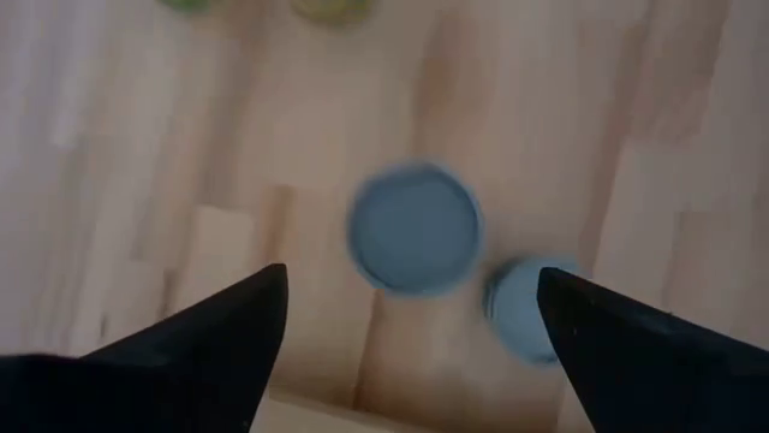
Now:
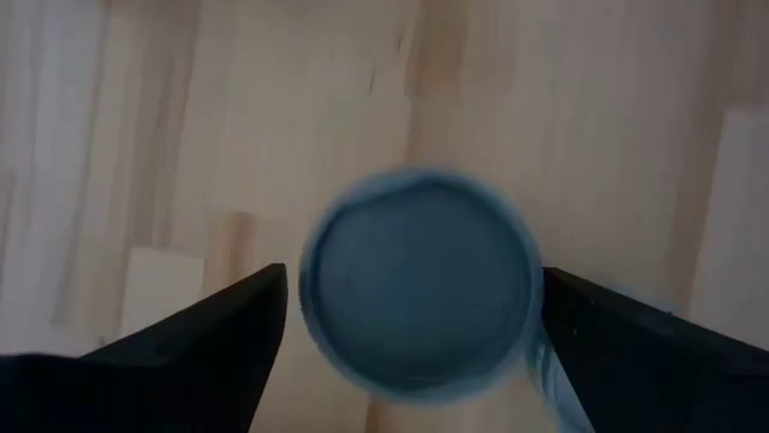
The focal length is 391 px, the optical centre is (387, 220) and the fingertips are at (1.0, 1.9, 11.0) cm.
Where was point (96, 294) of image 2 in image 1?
[168, 240]
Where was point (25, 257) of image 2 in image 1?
[111, 210]
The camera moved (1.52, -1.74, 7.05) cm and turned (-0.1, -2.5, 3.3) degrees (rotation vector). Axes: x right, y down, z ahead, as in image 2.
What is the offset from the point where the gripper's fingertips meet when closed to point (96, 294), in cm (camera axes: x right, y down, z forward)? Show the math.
Same point in image 1: (168, 240)
Lens distortion: small
With the camera's turn undone = (168, 240) rotated by (0.1, 2.5, -3.3) degrees = (191, 251)
Disparity in x = 191 − 96 = 95 px
Pixels from centre = 191 − 387 = -196 px
Depth = (focal length × move right − pixels from centre × move ahead) ÷ disparity = (391 × 1.52 − (-196) × 7.05) ÷ 95 = (594.32 − (-1381.8)) ÷ 95 = 1976.12 ÷ 95 = 20.8 cm
Right of the camera ≈ -15.7 cm
Down from the camera ≈ 4.0 cm
Offset = (right, down, depth) − fingertips = (-15.7, 4.0, 20.8) − (1.0, 1.9, 11.0) = (-16.7, 2.1, 9.8) cm
If I closed now, would that point be between the fingertips? no
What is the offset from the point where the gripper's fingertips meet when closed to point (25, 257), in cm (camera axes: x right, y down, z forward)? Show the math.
Same point in image 1: (111, 210)
Lens distortion: small
With the camera's turn undone = (111, 210) rotated by (0.1, 2.5, -3.3) degrees = (136, 225)
Disparity in x = 136 − 25 = 111 px
Pixels from centre = 136 − 387 = -251 px
Depth = (focal length × move right − pixels from centre × move ahead) ÷ disparity = (391 × 1.52 − (-251) × 7.05) ÷ 111 = (594.32 − (-1769.55)) ÷ 111 = 2363.87 ÷ 111 = 21.3 cm
Right of the camera ≈ -20.0 cm
Down from the camera ≈ 2.1 cm
Offset = (right, down, depth) − fingertips = (-20.0, 2.1, 21.3) − (1.0, 1.9, 11.0) = (-21.0, 0.2, 10.3) cm
If I closed now, would that point be between the fingertips? no
